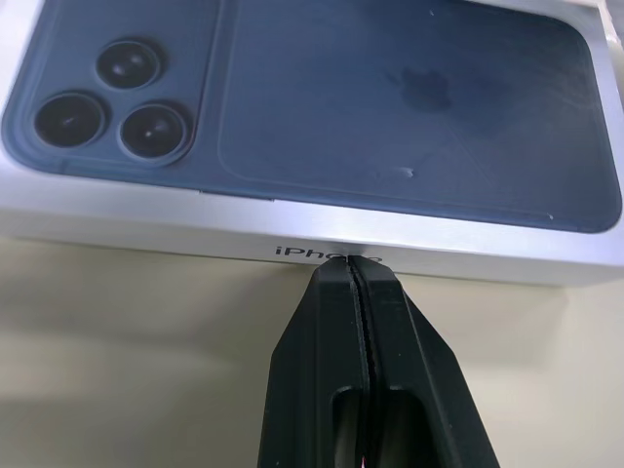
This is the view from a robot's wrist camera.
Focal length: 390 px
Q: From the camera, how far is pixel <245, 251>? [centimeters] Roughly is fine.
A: 9 centimeters
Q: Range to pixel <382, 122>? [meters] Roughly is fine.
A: 0.10 meters
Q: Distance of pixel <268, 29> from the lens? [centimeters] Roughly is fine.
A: 10 centimeters
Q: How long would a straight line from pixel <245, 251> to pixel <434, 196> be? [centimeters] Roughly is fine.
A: 5 centimeters
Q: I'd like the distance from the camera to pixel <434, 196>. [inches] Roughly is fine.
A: 4 inches
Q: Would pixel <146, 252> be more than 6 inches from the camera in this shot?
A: No
